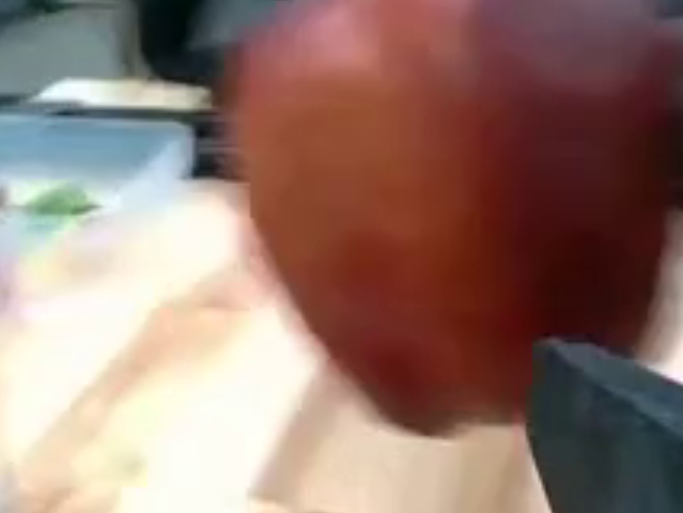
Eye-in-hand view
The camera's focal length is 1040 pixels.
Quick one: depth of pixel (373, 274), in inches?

6.0

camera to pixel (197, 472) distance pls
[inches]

17.1

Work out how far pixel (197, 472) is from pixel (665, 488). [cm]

36.1

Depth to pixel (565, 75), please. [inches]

5.8

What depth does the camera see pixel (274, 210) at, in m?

0.158

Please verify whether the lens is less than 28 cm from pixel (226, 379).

No

